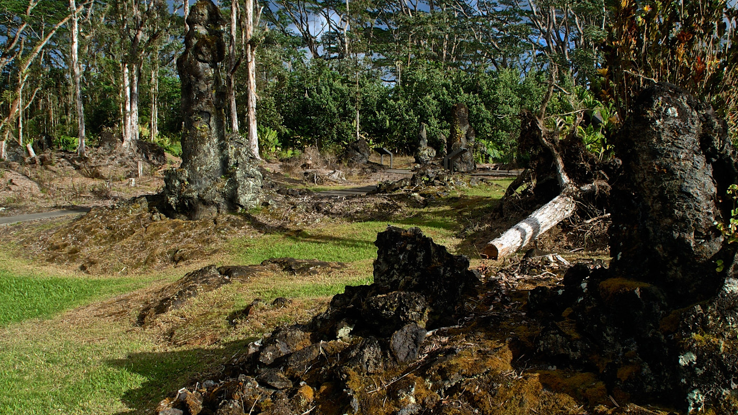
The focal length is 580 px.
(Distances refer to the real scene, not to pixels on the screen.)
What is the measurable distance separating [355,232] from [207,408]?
798 cm

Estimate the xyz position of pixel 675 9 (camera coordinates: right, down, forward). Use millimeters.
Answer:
(4161, -2689, 7801)

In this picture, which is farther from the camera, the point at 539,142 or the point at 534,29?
the point at 534,29

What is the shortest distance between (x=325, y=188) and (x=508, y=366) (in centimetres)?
1677

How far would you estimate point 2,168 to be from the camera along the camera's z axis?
810 inches

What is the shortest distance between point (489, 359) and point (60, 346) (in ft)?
17.0

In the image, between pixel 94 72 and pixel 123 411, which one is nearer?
pixel 123 411

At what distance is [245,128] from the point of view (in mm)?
31622

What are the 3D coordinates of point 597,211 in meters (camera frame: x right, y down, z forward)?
(3.67, 0.06, 9.22)

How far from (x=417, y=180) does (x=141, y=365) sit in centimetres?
1166

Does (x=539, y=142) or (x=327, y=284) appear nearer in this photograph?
(x=327, y=284)

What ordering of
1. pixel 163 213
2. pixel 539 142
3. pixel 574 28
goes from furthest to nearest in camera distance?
pixel 574 28 → pixel 163 213 → pixel 539 142

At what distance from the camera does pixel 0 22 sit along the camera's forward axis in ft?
96.1

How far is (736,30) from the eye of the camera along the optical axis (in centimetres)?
748

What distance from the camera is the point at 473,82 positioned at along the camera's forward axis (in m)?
31.7

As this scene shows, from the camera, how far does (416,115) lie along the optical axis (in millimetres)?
31258

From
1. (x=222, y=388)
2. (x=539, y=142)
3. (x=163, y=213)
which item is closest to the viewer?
(x=222, y=388)

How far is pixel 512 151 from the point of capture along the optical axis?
24.3m

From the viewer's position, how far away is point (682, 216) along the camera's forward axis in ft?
10.7

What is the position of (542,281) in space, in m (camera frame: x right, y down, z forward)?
(1.60, 0.68, 5.31)

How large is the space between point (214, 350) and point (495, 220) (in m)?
6.43

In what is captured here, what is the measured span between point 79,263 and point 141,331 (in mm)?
5079

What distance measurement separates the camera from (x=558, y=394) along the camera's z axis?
3.14 meters
